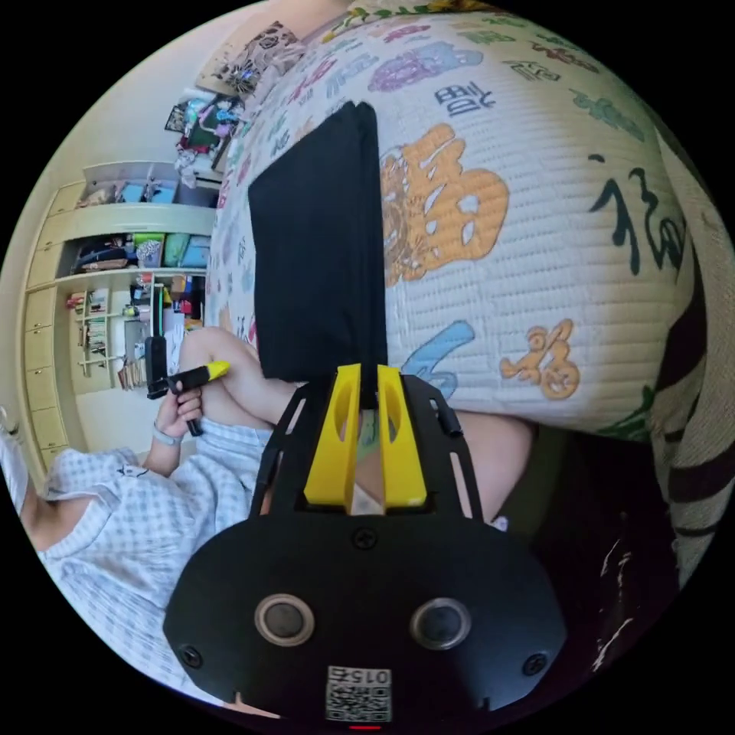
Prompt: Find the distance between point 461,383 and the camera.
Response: 5.9 inches

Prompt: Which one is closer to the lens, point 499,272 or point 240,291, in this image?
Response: point 499,272

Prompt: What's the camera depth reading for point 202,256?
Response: 68.5 inches

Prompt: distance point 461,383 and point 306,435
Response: 4.6 inches

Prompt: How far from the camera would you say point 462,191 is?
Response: 4.7 inches

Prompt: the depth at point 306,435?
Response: 3.1 inches

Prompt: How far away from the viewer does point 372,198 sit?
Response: 6.6 inches

